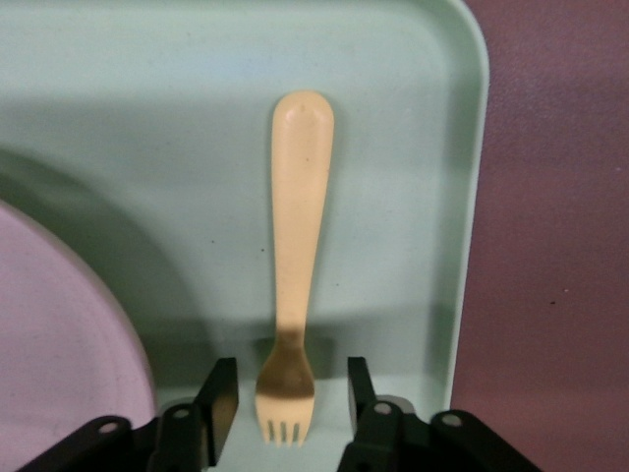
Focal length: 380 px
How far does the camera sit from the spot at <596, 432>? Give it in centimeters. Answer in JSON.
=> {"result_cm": 18.9}
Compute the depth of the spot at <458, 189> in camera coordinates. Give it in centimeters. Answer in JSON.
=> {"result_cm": 14.5}
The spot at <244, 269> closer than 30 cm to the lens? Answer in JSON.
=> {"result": true}
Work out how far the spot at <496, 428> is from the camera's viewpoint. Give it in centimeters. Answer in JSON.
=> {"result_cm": 18.6}
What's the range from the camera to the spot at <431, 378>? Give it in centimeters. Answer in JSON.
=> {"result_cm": 17.1}
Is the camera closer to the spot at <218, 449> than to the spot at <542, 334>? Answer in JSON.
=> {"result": true}
